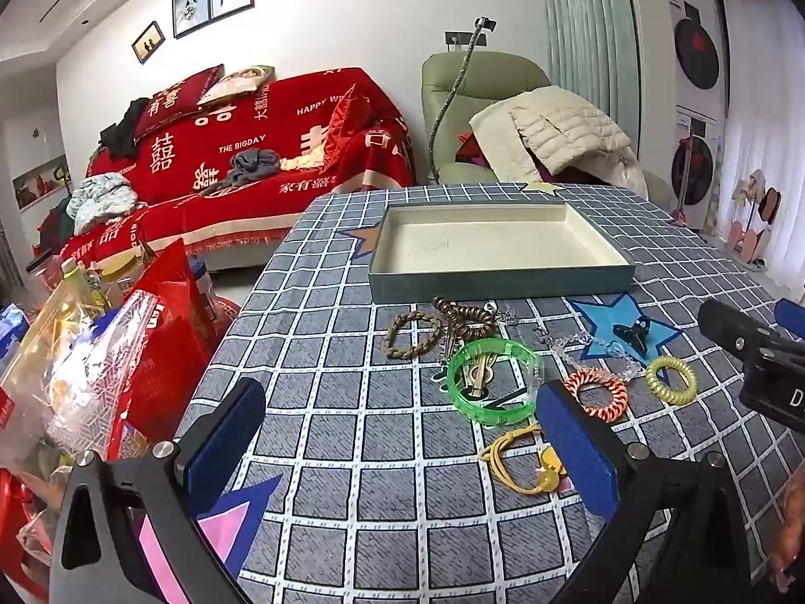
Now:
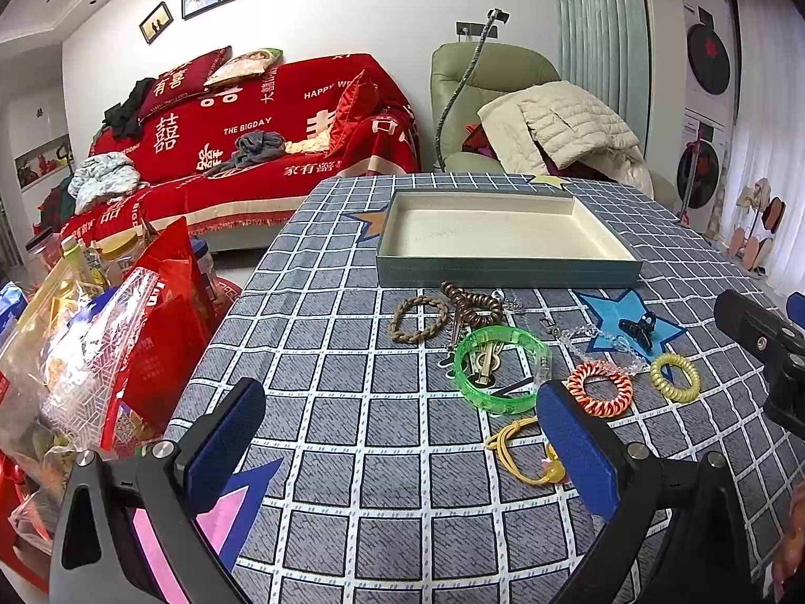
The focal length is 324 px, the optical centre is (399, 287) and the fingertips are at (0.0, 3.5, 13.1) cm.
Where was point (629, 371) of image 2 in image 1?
[623, 377]
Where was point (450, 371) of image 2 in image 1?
[444, 385]
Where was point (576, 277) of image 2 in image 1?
[569, 284]
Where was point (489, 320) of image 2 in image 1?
[482, 333]
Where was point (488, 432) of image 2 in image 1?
[482, 443]
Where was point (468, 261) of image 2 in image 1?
[460, 274]
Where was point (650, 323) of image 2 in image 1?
[645, 327]
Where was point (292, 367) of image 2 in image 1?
[289, 385]
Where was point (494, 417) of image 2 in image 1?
[488, 429]
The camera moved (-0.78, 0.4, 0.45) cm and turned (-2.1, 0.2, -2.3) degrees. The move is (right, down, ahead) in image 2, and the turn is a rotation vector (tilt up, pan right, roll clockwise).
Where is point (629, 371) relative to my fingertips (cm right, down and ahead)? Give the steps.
In image 1: (623, 377)
Lens distortion: too large to triangulate
Estimated depth ≈ 19.7 cm
Right of the camera ≈ 17.6 cm
Down from the camera ≈ 6.4 cm
From the fingertips = (right, down, depth) - fingertips = (17.6, 6.4, 19.7) - (0.0, 3.5, 13.1) = (17.6, 2.9, 6.6) cm
Would the fingertips close on that exact spot? no
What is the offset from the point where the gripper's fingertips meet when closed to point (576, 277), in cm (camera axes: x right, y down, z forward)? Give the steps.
In image 1: (569, 284)
Lens distortion: too large to triangulate
Estimated depth ≈ 30.0 cm
Right of the camera ≈ 18.3 cm
Down from the camera ≈ -1.1 cm
From the fingertips = (right, down, depth) - fingertips = (18.3, -1.1, 30.0) - (0.0, 3.5, 13.1) = (18.3, -4.6, 16.9) cm
Would the fingertips close on that exact spot? no
